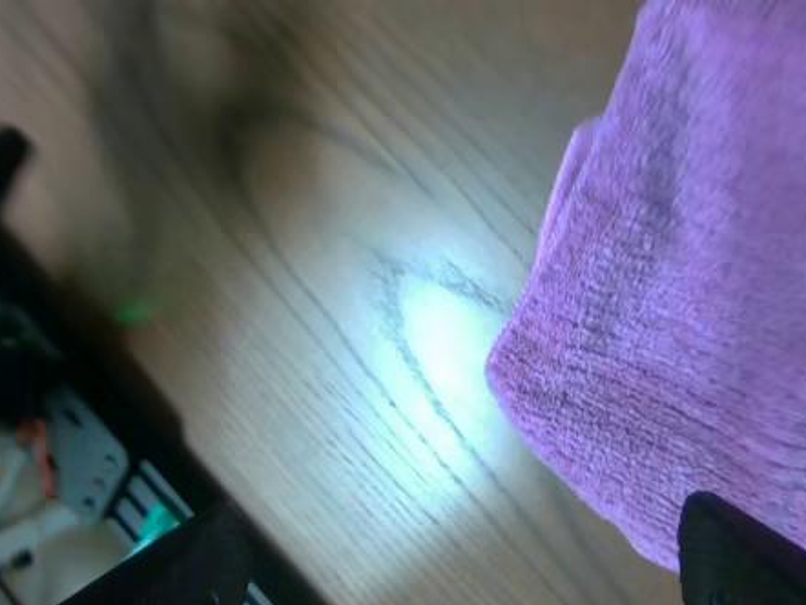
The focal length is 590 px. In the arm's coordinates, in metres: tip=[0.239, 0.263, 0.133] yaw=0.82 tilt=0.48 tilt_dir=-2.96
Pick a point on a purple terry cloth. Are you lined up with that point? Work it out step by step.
Purple terry cloth: at (768, 345)
Where the gripper would land: (597, 365)
Error right in the picture ≈ 0.058 m
Error up in the picture ≈ 0.012 m
Picture right, in the arm's axes = (cos(yaw), sin(yaw)) = (cos(0.82), sin(0.82)) = (0.682, 0.731)
Picture up, in the arm's axes = (-sin(yaw), cos(yaw)) = (-0.731, 0.682)
Move = error right × picture right + error up × picture up = 0.058 × (0.682, 0.731) + 0.012 × (-0.731, 0.682) = (0.031, 0.051) m
Goal = tip + move = (0.239, 0.263) + (0.031, 0.051) = (0.270, 0.314) m
Length of the move = √(0.031² + 0.051²) = 0.060 m
Lined up (within 0.02 m)? 0.060 ≥ 0.02, so no
